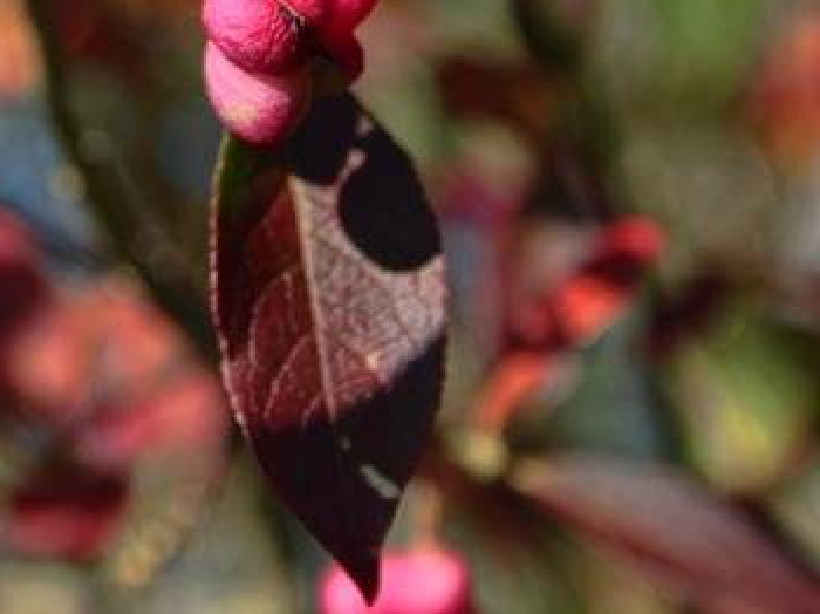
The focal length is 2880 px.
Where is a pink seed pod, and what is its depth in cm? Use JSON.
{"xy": [265, 12], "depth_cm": 17.6}
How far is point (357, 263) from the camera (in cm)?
19.4
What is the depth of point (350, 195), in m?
0.196
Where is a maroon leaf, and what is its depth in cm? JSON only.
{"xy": [329, 319], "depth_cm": 19.2}
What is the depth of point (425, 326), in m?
0.190
